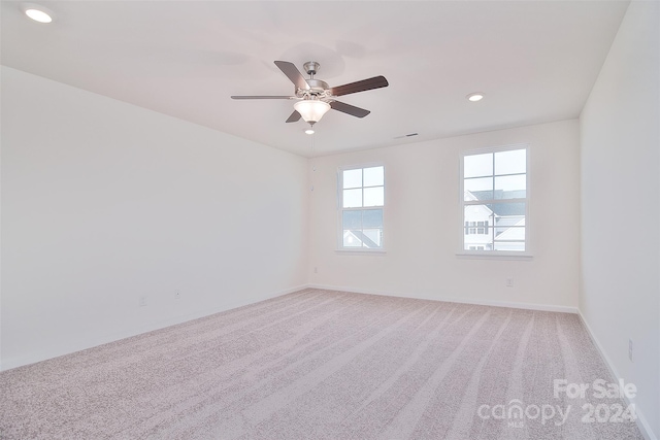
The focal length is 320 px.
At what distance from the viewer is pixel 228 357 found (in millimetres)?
2918

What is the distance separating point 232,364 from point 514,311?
3683 mm

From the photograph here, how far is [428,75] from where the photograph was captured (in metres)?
2.95

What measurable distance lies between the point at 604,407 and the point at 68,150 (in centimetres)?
478

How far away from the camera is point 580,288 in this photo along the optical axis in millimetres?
4078

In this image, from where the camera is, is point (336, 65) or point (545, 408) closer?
point (545, 408)

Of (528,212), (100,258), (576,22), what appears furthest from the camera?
(528,212)

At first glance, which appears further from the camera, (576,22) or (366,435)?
(576,22)

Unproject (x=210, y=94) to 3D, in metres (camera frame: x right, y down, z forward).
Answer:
(-1.22, -1.29, 3.33)

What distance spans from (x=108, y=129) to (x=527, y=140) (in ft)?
17.0

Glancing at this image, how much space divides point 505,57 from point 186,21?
2436 mm

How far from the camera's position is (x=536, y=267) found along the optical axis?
442 centimetres

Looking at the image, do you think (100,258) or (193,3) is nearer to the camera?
(193,3)

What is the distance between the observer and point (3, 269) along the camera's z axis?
274 centimetres

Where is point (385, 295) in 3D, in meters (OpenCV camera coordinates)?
(0.94, 1.29, 5.54)

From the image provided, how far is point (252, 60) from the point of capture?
8.69 feet

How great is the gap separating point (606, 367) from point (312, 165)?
5.07 meters

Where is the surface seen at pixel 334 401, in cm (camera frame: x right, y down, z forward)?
(3, 121, 217)

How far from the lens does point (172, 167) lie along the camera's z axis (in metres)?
4.04

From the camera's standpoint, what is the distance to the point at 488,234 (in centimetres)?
477

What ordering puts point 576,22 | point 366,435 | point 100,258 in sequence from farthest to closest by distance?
point 100,258, point 576,22, point 366,435

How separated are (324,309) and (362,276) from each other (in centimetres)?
139

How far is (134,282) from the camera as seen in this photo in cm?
363
